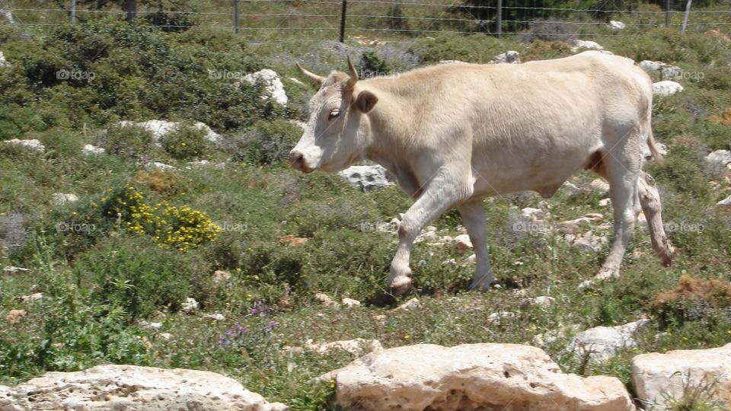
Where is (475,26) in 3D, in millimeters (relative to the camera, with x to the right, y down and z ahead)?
(3152, -5138, 28094)

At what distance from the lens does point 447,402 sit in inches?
254

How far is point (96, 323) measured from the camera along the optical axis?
7320 mm

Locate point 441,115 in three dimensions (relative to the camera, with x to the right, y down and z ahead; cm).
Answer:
(77, -92, 1001)

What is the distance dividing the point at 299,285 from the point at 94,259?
2.07m

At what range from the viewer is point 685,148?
50.1ft

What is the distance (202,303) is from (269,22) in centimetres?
1962

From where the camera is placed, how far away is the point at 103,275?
363 inches

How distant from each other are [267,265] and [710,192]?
6959 millimetres

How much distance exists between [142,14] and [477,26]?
9422 mm

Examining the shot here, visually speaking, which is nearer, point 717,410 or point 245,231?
point 717,410

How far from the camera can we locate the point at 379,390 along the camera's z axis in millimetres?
6262

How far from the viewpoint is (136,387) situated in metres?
6.27

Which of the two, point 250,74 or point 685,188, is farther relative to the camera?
point 250,74

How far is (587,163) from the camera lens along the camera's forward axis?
35.5 feet

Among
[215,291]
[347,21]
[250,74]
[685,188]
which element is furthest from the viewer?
[347,21]

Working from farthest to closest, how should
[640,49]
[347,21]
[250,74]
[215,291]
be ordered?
[347,21] → [640,49] → [250,74] → [215,291]

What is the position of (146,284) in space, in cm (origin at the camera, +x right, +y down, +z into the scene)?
(-206, 74, 922)

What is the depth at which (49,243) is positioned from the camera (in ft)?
36.0

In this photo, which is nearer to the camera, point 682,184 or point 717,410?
point 717,410

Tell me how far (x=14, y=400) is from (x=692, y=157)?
452 inches

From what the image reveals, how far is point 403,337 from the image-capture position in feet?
26.1

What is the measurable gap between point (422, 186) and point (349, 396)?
158 inches
